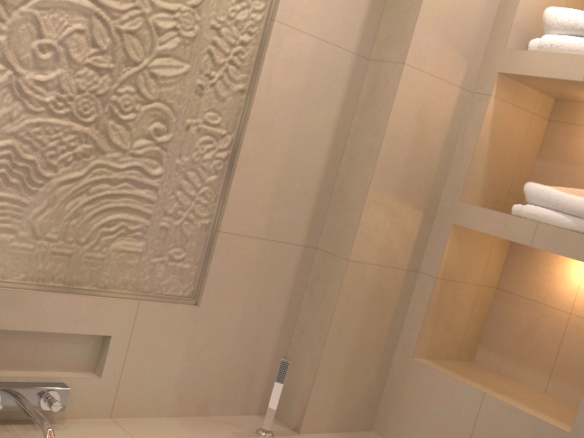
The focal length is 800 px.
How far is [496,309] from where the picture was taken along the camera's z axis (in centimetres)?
302

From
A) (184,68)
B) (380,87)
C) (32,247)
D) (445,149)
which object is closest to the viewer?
(32,247)

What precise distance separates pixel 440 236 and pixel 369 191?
378mm

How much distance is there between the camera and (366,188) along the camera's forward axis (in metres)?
2.57

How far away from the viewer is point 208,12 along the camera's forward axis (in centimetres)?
224

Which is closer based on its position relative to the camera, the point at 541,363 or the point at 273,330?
the point at 273,330

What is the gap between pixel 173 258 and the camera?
7.69 feet

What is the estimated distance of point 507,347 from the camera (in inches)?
117

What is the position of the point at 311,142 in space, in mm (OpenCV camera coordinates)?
(62, -243, 2566)

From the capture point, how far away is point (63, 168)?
2058 mm

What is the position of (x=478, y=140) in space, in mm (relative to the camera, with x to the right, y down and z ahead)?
(627, -263, 2753)

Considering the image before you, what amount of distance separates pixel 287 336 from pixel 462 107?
0.98m

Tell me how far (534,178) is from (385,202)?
691 millimetres

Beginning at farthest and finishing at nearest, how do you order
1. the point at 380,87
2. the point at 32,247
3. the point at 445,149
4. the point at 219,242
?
the point at 445,149 → the point at 380,87 → the point at 219,242 → the point at 32,247

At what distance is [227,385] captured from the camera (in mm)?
2573

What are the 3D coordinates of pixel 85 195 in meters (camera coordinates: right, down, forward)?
(-0.55, -0.06, 2.12)

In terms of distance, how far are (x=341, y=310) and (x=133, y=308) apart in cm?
71

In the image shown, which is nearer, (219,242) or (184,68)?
(184,68)

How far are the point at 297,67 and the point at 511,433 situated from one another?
1.30 metres

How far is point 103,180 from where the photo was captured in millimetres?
2135

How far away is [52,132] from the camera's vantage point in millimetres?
2012

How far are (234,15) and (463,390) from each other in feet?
4.57

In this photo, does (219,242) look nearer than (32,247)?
No
